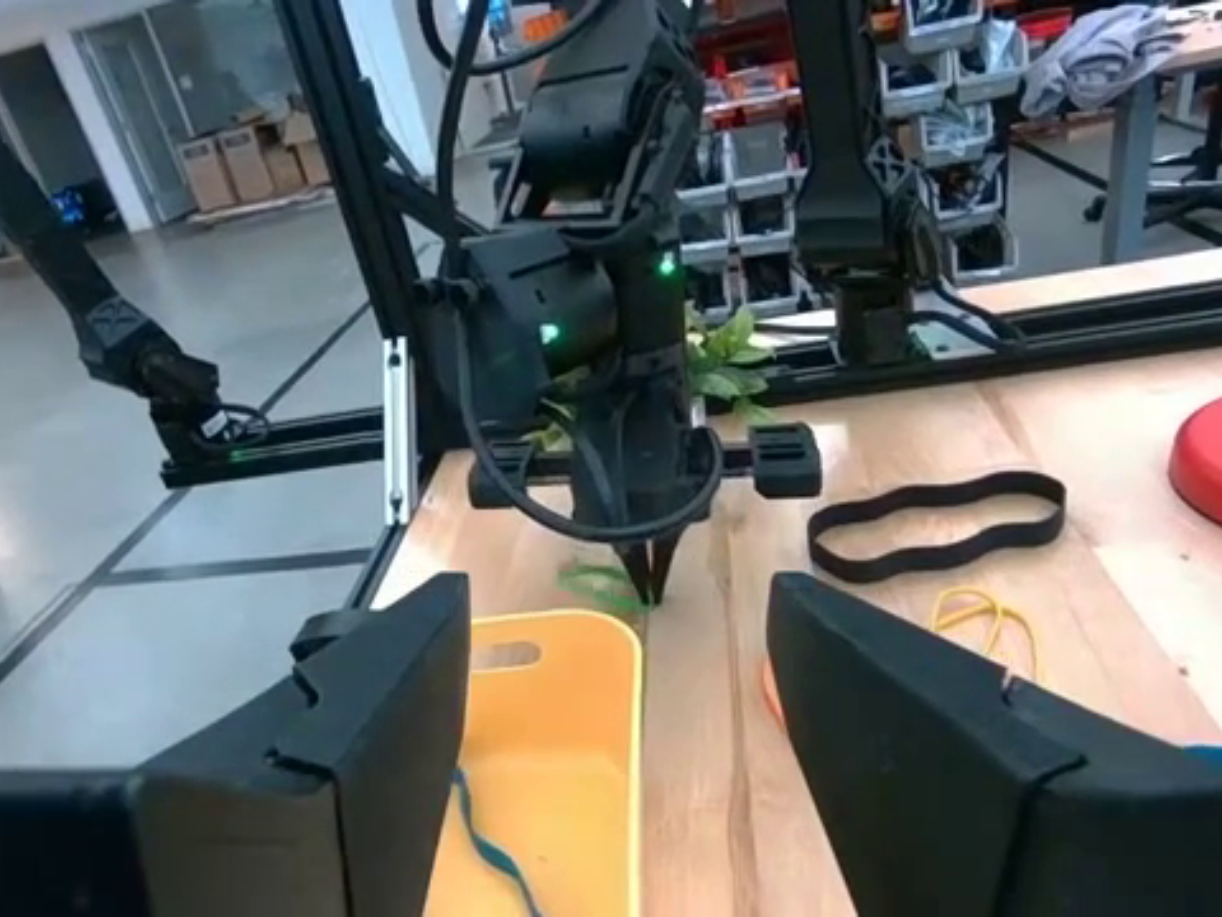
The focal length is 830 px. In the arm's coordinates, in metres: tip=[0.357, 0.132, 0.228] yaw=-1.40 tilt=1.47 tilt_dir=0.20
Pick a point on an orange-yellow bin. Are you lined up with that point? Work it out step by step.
Orange-yellow bin: at (551, 711)
Going straight down, the gripper lands: below the picture
Gap right in the picture ≈ -0.056 m
Gap up in the picture ≈ 0.196 m
Picture right, in the arm's axes = (cos(yaw), sin(yaw)) = (cos(-1.40), sin(-1.40)) = (0.170, -0.985)
Picture up, in the arm's axes = (-sin(yaw), cos(yaw)) = (0.985, 0.170)
Move = gap right * picture right + gap up * picture up = -0.056 * (0.170, -0.985) + 0.196 * (0.985, 0.170) = (0.184, 0.088) m
New position = tip + move = (0.357, 0.132) + (0.184, 0.088) = (0.541, 0.220) m
Length of the move = sqrt(0.184^2 + 0.088^2) = 0.204 m
Lined up (within 0.02 m)? 0.204 >= 0.02, so no
